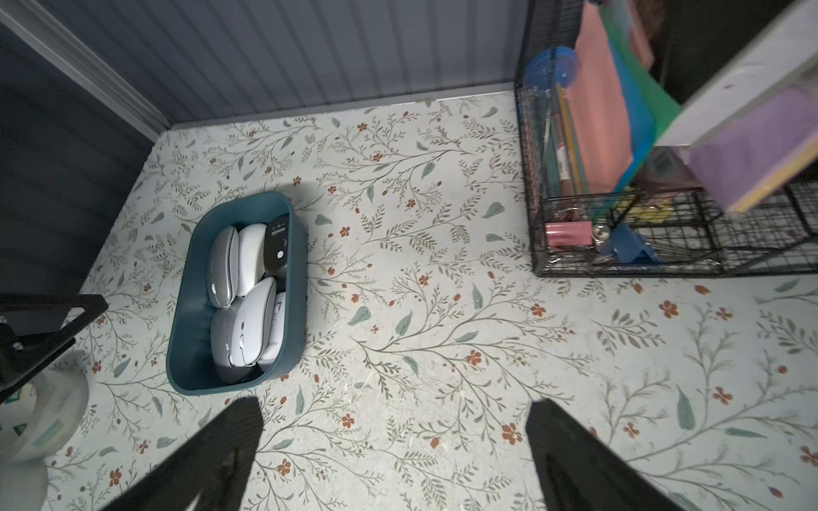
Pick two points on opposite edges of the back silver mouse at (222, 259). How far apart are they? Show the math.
Real size ≈ 10.5 cm
Edge pixels: (222, 307), (223, 229)
Size in pixels = √((223 - 222)² + (307 - 229)²) = 78 px
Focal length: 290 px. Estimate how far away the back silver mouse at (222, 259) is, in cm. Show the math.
Distance from the camera = focal length · real size / size in pixels = 290 · 10.5 / 78 = 39.0 cm
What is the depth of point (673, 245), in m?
0.326
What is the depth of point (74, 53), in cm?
52.0
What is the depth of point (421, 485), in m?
0.299
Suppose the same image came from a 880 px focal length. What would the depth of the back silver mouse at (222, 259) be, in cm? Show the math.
Distance from the camera = focal length · real size / size in pixels = 880 · 10.5 / 78 = 118.5 cm
